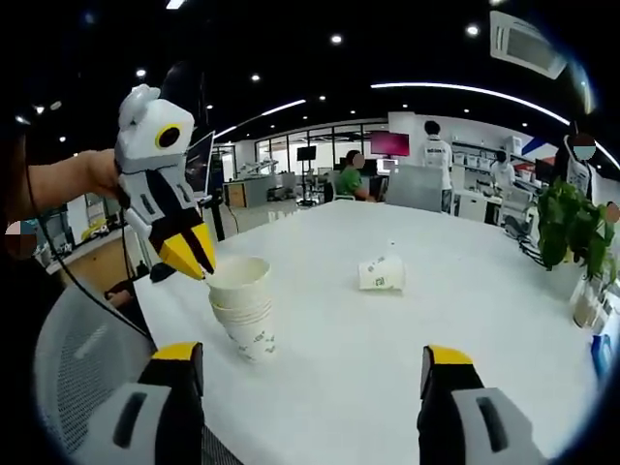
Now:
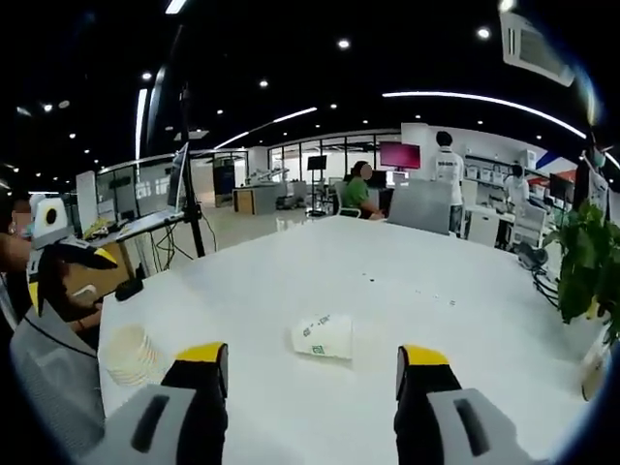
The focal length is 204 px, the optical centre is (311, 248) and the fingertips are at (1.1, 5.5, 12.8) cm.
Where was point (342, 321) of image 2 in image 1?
[395, 259]
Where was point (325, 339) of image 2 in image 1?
[386, 272]
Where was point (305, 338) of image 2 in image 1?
[370, 273]
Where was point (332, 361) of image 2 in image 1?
[388, 293]
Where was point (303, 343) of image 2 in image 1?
[368, 278]
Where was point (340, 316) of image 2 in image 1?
[392, 255]
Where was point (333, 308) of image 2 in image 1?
[381, 254]
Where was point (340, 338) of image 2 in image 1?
[396, 271]
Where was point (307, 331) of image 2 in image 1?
[371, 268]
